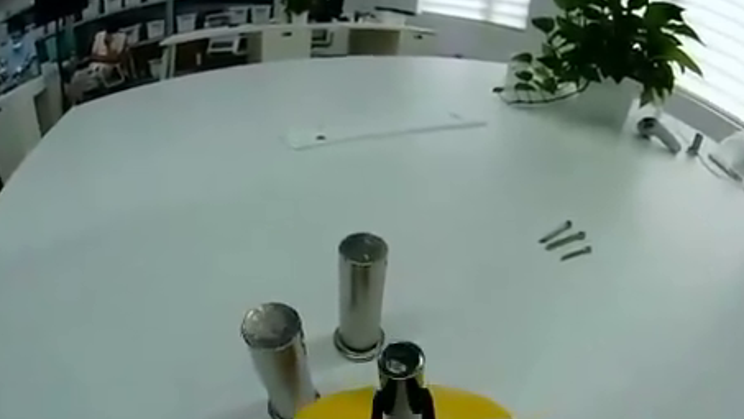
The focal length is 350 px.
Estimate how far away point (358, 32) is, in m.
3.372
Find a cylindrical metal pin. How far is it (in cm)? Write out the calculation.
Location: (363, 250)
Edges: (339, 296), (381, 298)
Span in the image = sqrt((381 - 339)^2 + (298 - 296)^2) = 42 px
Physical span: about 1.8 cm
Distance = focal length * physical span / span in the image = 350 * 1.8 / 42 = 15.0 cm
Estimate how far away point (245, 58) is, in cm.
358.2
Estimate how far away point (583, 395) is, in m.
0.156
